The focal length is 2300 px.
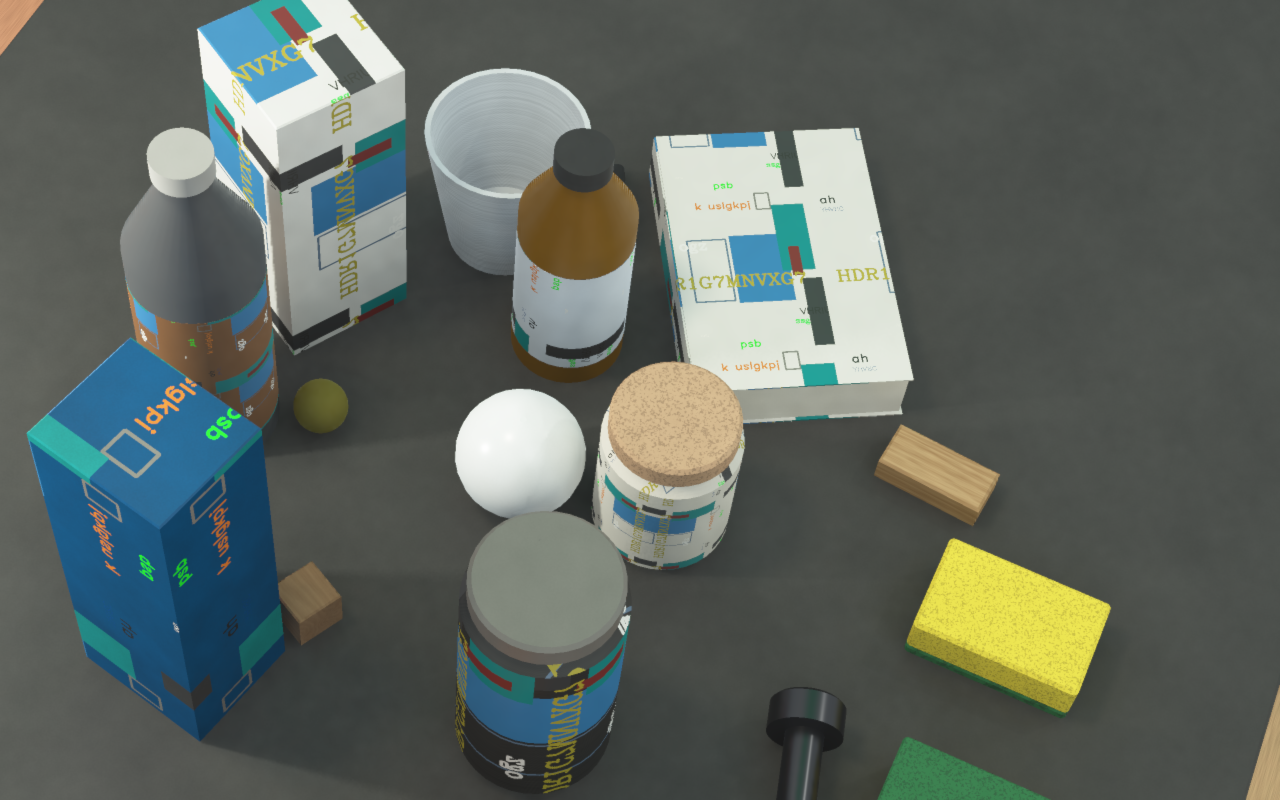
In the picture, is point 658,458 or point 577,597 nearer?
point 577,597

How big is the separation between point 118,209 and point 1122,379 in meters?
0.57

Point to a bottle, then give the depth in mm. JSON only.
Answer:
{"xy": [573, 262], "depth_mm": 1149}

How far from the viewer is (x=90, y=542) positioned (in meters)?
1.00

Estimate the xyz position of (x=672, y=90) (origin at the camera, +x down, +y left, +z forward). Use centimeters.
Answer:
(-18.3, -1.9, 135.9)

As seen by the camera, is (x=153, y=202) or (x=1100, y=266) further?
(x=1100, y=266)

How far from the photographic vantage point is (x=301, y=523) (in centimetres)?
118.1

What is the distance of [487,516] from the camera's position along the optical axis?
1.19m

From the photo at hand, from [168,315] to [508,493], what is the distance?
190 mm

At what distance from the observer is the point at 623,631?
39.89 inches

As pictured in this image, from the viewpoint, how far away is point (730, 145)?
1.29 meters

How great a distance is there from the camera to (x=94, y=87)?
132.5 centimetres

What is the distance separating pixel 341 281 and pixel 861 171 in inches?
11.87

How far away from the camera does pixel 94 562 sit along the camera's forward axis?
3.344 ft

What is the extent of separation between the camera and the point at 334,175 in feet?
3.72

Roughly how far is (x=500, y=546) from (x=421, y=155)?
1.232 ft

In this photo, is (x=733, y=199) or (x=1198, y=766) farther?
(x=733, y=199)

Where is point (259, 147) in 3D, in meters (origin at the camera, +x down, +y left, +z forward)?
(-0.122, 0.184, 1.112)
